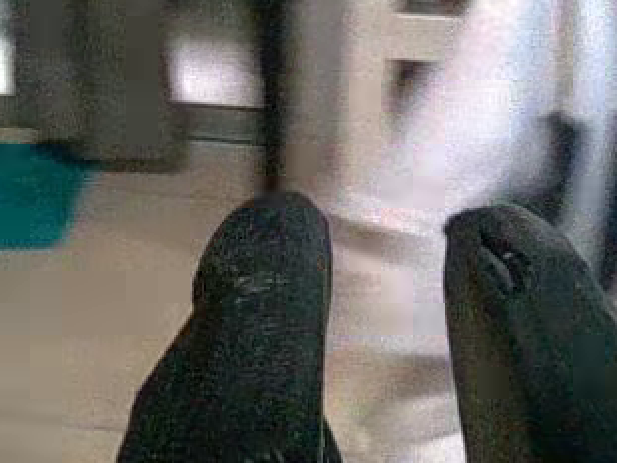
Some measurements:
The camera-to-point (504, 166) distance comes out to 34.7 centimetres.
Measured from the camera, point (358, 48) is 100.0 centimetres away.
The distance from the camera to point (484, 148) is 34.3 centimetres.
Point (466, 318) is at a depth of 8.7 centimetres.
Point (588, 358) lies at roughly 6.7 centimetres from the camera.
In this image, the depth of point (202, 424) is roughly 6.2 centimetres.
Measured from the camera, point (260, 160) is 55.4 centimetres away.
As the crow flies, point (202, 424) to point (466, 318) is 3.6 centimetres.
